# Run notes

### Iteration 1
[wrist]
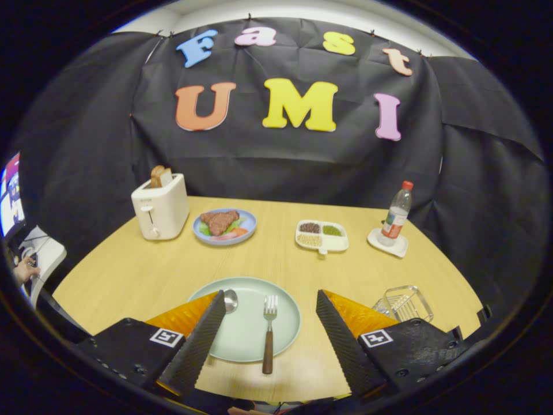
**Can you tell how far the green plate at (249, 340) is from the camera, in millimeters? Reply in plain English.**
The depth of the green plate at (249, 340) is 222 mm.


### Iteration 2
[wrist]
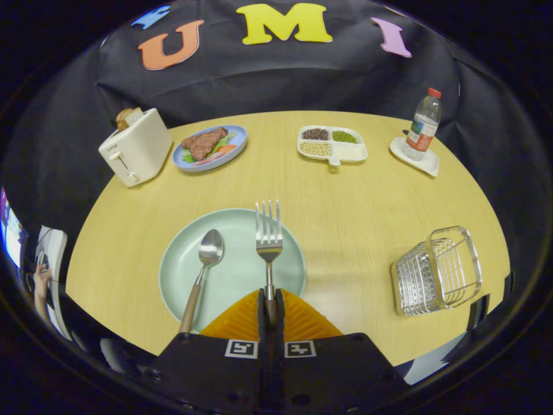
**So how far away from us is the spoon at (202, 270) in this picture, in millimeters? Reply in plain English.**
Measured from the camera, the spoon at (202, 270) is 223 mm away.


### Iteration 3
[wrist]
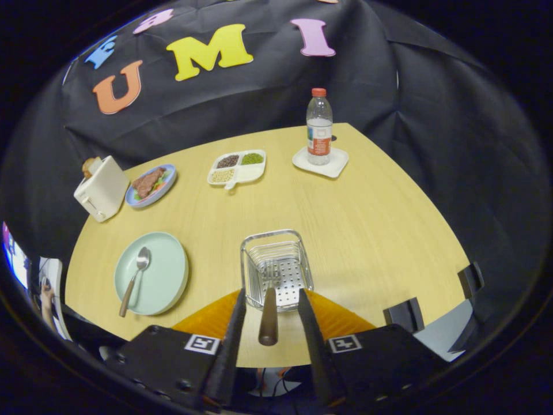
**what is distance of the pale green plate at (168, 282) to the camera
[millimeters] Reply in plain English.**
The image puts the pale green plate at (168, 282) at a depth of 276 mm.

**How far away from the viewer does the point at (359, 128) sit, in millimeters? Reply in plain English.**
The camera sees the point at (359, 128) at a depth of 821 mm.


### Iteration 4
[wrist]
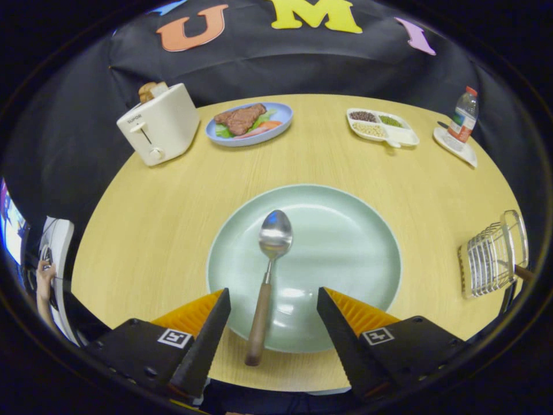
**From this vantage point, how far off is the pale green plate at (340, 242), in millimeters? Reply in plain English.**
The pale green plate at (340, 242) sits 200 mm from the camera.

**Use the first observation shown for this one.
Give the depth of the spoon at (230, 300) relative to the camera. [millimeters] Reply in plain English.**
Relative to the camera, the spoon at (230, 300) sits at a depth of 298 mm.

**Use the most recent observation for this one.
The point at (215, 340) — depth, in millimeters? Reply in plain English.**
The camera sees the point at (215, 340) at a depth of 82 mm.

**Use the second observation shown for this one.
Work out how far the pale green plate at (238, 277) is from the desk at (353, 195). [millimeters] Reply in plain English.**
The distance separating the pale green plate at (238, 277) and the desk at (353, 195) is roughly 242 mm.

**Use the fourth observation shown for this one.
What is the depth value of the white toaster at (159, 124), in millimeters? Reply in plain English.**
The white toaster at (159, 124) sits 268 mm from the camera.

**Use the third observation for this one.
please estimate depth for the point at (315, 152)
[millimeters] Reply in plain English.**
The camera sees the point at (315, 152) at a depth of 440 mm.

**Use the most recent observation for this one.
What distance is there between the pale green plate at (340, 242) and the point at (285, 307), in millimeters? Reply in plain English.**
Between the pale green plate at (340, 242) and the point at (285, 307), the distance is 103 mm.

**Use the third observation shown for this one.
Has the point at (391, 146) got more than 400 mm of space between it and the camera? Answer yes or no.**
yes

